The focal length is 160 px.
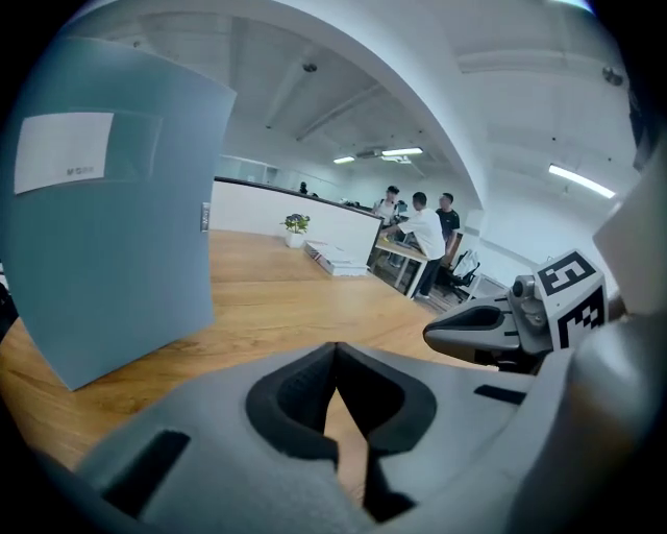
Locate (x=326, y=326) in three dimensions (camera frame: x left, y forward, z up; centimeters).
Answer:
(1.2, 28.3, -11.6)

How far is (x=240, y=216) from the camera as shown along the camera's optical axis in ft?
2.15

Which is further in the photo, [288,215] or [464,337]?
[288,215]

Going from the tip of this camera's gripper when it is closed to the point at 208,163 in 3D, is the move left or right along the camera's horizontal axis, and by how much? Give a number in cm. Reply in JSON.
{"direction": "left", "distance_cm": 14.8}

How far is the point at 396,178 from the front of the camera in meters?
4.65

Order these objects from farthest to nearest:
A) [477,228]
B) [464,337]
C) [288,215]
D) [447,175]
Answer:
1. [447,175]
2. [477,228]
3. [288,215]
4. [464,337]

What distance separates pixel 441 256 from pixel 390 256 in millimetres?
2544

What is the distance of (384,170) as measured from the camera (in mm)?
4896

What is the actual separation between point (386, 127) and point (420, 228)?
10.471 feet

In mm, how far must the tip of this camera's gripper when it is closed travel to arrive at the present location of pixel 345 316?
227

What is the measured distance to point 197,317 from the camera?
17.7 cm

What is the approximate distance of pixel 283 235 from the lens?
31.81 inches

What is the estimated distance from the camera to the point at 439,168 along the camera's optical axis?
3624 mm

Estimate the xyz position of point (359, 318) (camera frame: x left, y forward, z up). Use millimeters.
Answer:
(-58, 334, -118)

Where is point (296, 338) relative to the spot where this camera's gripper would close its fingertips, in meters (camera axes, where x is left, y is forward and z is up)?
(0.067, 0.127, -0.065)

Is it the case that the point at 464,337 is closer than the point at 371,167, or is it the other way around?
the point at 464,337

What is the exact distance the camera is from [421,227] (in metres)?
1.75

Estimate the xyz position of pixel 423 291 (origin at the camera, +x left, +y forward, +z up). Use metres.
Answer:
(-1.527, 2.414, -0.444)

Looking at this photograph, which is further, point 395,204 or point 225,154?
point 225,154

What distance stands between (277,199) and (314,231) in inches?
10.61

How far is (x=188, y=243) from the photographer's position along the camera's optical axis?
0.14 meters

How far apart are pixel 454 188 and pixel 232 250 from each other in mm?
5102

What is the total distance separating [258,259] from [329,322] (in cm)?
31.6

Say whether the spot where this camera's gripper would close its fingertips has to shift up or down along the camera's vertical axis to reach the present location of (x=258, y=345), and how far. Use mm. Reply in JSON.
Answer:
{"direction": "down", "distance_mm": 64}

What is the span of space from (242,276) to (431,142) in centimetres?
466.2

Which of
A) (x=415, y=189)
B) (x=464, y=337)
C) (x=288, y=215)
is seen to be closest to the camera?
(x=464, y=337)

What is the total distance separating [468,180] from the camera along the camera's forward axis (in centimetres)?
192.8
